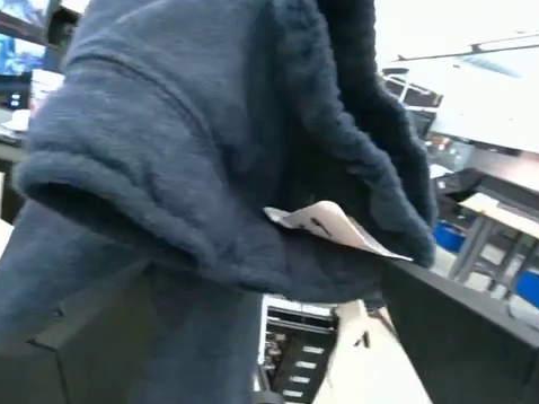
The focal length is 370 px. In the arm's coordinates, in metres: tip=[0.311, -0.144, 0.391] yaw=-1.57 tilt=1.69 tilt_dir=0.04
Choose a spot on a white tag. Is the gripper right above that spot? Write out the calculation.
White tag: pixel (324, 221)
Where the gripper would land: (265, 270)
Offset right in the picture ≈ 0.011 m
Offset up in the picture ≈ 0.001 m
Picture right, in the arm's axes = (cos(yaw), sin(yaw)) = (cos(-1.57), sin(-1.57)) = (0.001, -1.000)
Picture up, in the arm's axes = (-sin(yaw), cos(yaw)) = (1.000, 0.001)
Move = offset right · picture right + offset up · picture up = 0.011 · (0.001, -1.000) + 0.001 · (1.000, 0.001) = (0.001, -0.011) m
Target = tip + move = (0.311, -0.144) + (0.001, -0.011) = (0.312, -0.155) m
Distance to move = √(0.001² + (-0.011)²) = 0.011 m
Lined up (within 0.02 m)? 0.011 < 0.02, so yes
